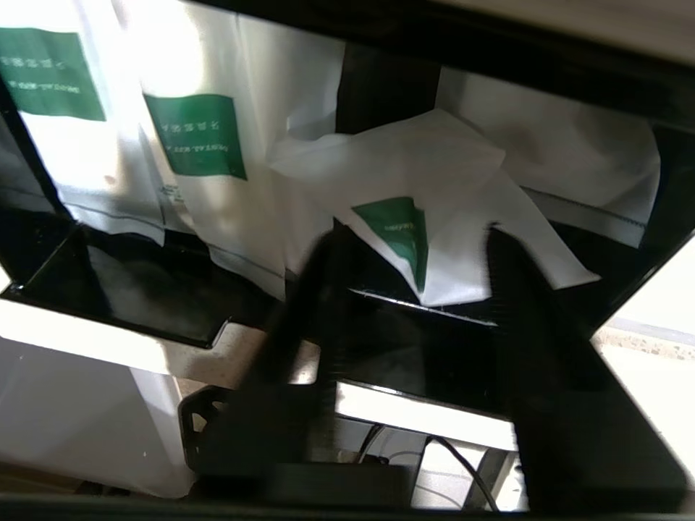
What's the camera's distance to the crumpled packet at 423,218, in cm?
13.4
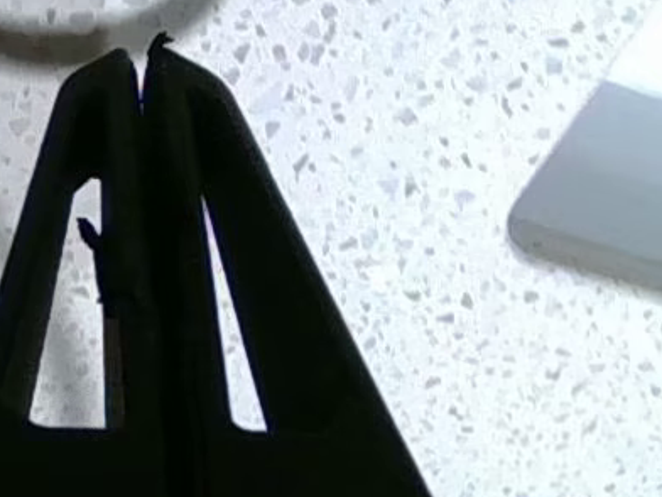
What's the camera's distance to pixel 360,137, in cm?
25.5
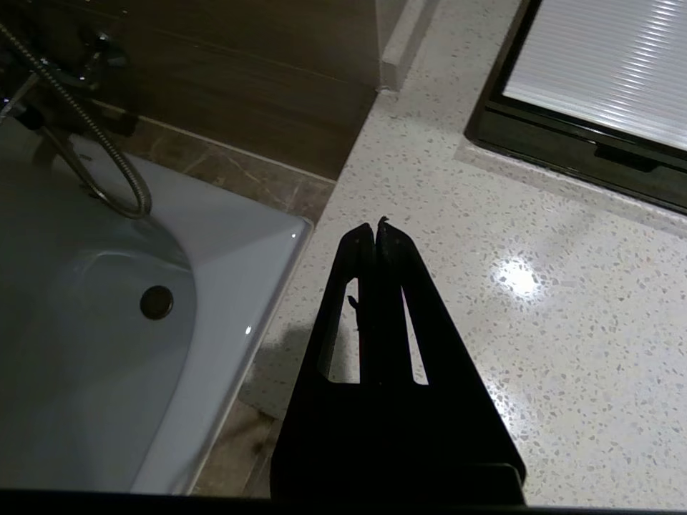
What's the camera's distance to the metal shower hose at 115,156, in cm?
59.8
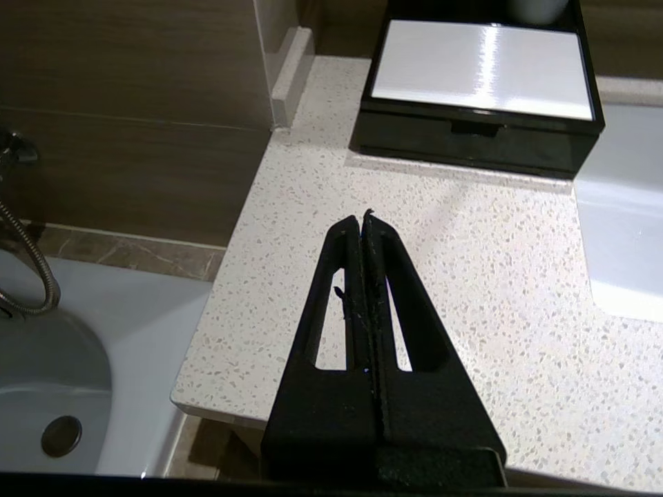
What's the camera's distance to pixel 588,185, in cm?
56.0
